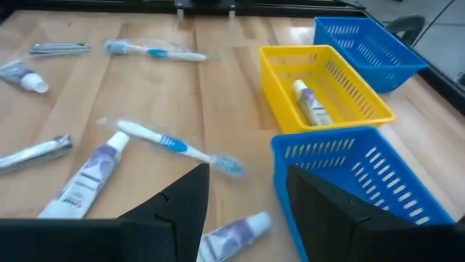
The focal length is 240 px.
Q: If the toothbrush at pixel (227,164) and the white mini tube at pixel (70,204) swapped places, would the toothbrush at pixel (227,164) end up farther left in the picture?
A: Yes.
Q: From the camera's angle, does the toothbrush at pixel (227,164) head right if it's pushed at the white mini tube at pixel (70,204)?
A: No.
